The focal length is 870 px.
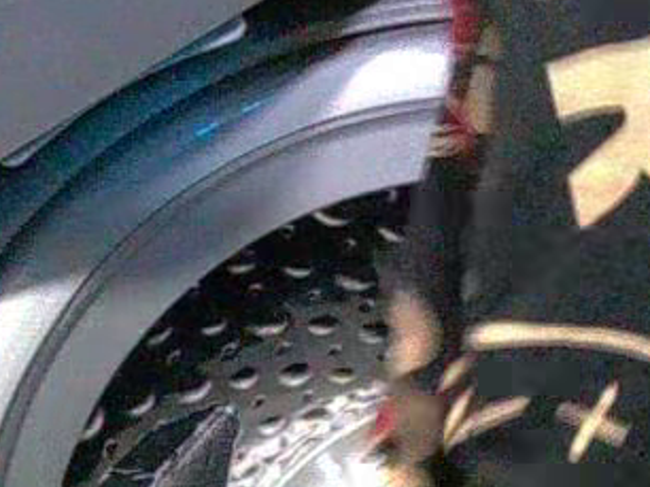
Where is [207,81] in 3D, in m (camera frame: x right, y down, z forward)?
(-0.048, -0.066, 0.367)

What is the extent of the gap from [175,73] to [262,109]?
3.9 centimetres

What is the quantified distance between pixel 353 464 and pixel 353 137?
0.34 metres

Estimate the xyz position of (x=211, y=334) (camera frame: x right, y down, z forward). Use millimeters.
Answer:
(-65, 53, 494)

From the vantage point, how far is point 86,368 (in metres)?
0.38

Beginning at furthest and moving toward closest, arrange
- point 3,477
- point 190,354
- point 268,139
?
point 190,354
point 268,139
point 3,477

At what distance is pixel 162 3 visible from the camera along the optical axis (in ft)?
0.94

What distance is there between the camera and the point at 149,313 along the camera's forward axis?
40.5cm

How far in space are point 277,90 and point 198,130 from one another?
0.04 meters

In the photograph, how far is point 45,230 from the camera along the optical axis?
0.35 meters

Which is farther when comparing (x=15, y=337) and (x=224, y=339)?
(x=224, y=339)

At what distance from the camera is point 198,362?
50.2cm

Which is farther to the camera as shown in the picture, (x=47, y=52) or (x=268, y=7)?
(x=268, y=7)

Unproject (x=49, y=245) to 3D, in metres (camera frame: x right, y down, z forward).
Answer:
(-0.110, 0.001, 0.353)

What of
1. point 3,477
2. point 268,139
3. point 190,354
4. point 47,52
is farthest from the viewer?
point 190,354

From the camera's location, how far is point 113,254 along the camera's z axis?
0.38m

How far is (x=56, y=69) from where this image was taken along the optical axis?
276 mm

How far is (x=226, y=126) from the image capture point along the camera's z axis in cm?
37.7

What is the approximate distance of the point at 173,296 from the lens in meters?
0.41

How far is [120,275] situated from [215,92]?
89mm

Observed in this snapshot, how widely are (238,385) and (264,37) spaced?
0.27 meters

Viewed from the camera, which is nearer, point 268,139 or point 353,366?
point 268,139

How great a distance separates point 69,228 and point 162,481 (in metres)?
0.29
